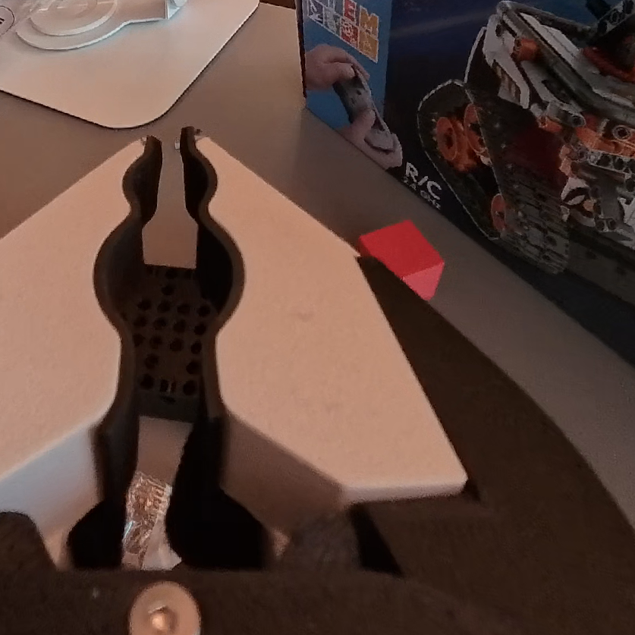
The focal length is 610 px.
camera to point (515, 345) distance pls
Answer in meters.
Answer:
Roughly 0.274m.
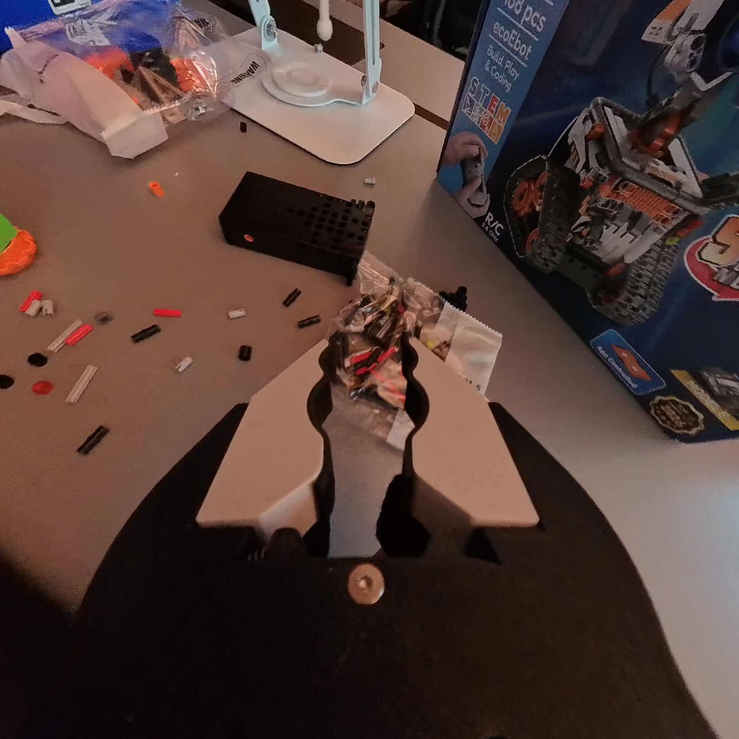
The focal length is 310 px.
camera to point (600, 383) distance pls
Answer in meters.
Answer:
Roughly 0.247m.
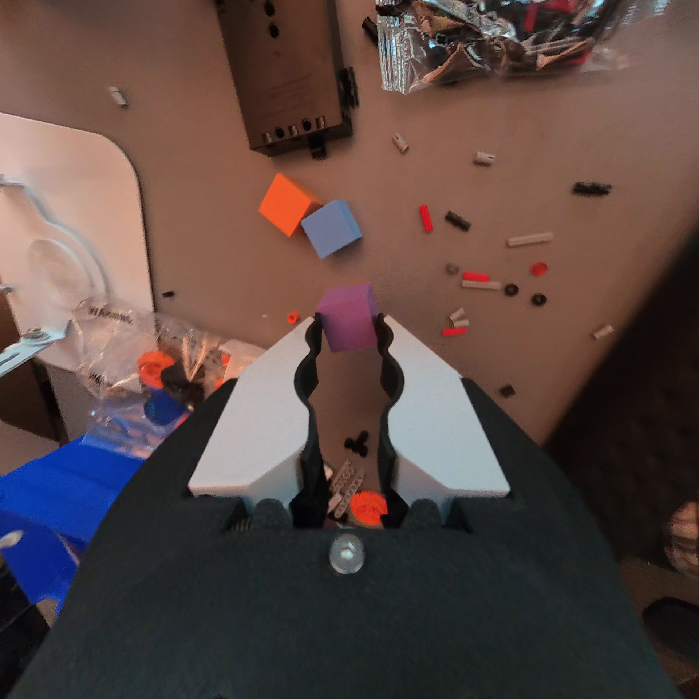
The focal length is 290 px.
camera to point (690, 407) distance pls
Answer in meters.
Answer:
Roughly 0.176m.
